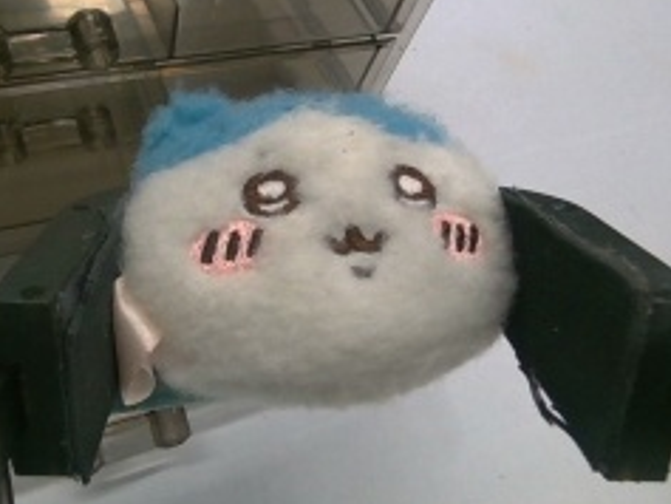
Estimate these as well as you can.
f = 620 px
Looking at this photo, what's the depth of the stuffed toy at (318, 273) (centimeters)? Round it. Return JSON.
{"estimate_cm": 7}
How far from the camera would you say point (125, 15) is (centimeters)? Round it. Return JSON.
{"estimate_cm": 15}
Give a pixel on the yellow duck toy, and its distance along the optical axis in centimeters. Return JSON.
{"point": null, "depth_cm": null}
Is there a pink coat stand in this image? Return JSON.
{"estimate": false}
